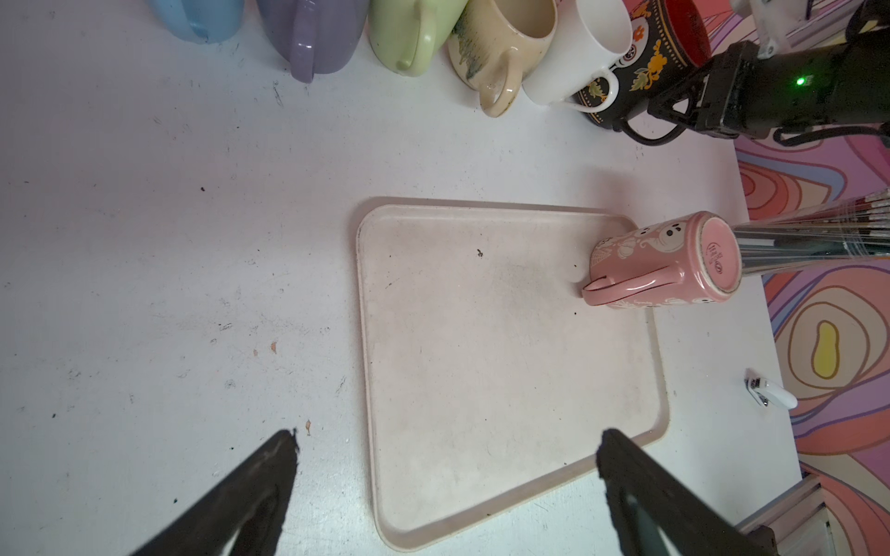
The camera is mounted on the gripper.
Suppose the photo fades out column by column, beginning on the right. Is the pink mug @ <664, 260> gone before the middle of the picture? yes
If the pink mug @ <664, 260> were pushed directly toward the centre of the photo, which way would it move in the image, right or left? left
